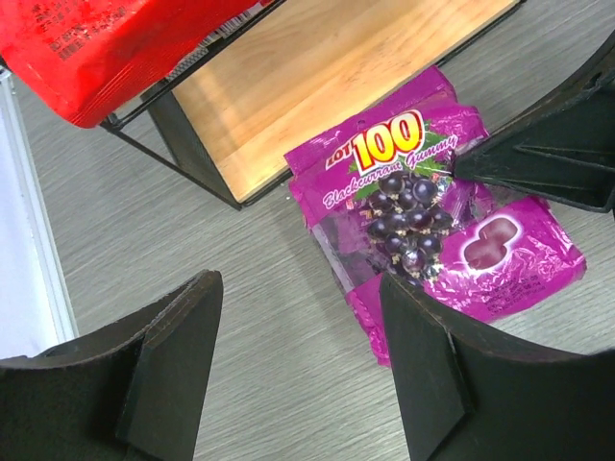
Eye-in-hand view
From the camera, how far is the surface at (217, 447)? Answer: About 12.0 in.
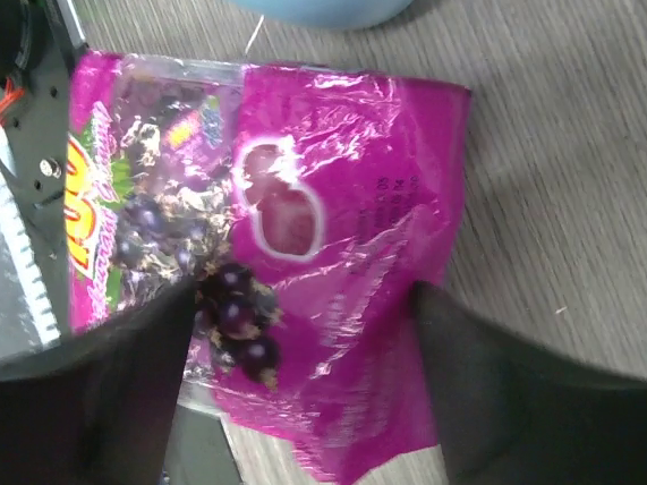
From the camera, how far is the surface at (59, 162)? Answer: About 10.0 in.
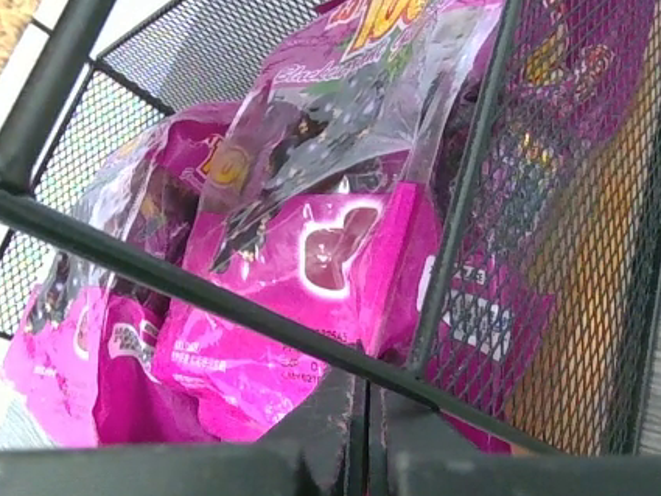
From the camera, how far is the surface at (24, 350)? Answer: About 10.9 in.
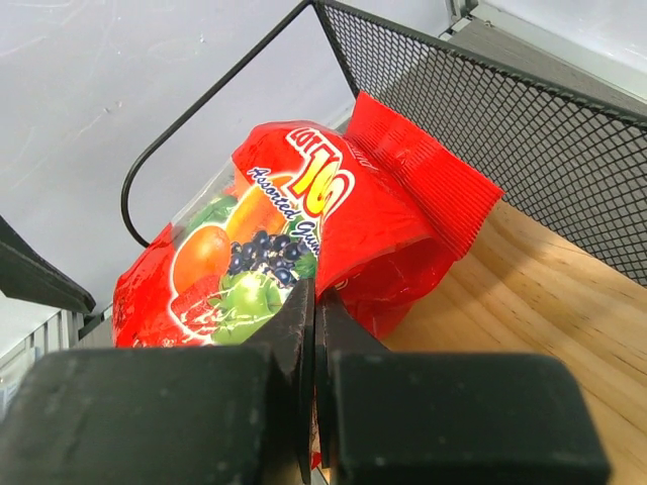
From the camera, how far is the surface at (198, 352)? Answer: About 1.4 in.
